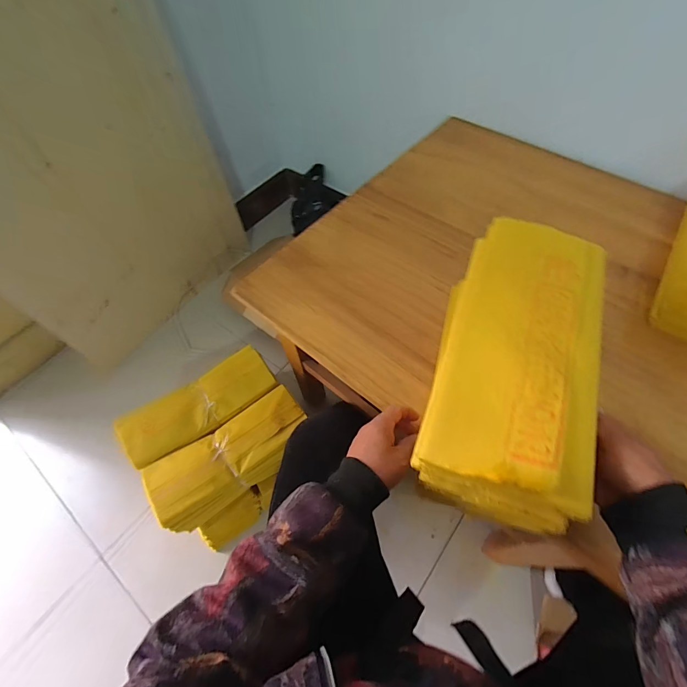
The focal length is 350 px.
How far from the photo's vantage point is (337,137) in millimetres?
1168

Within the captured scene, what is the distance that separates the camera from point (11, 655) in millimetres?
680

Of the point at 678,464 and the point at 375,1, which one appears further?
the point at 375,1

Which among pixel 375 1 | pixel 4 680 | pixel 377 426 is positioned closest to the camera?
pixel 377 426

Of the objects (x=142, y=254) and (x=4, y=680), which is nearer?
(x=4, y=680)

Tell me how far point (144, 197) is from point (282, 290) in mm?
646

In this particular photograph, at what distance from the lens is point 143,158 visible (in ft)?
2.956

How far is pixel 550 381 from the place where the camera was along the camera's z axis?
330 mm

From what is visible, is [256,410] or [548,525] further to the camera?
[256,410]

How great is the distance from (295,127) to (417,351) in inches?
38.77

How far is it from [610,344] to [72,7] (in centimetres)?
112.5

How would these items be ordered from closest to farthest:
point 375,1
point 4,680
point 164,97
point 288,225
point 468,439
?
1. point 468,439
2. point 4,680
3. point 164,97
4. point 375,1
5. point 288,225

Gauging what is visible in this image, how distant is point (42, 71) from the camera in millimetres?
703

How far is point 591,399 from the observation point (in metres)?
0.331

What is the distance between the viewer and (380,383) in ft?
1.585

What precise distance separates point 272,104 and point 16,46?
0.603 meters

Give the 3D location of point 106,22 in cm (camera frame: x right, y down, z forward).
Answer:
(-48.1, -65.1, 72.1)

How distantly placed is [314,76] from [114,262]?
79.2cm

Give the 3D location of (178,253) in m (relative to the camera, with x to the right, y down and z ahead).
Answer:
(-0.496, -0.271, 1.069)

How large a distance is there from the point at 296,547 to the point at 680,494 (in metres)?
0.328

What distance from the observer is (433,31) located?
0.982 metres

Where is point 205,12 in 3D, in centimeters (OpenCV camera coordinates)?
(-33.7, -81.0, 86.8)

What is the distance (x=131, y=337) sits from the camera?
1030mm
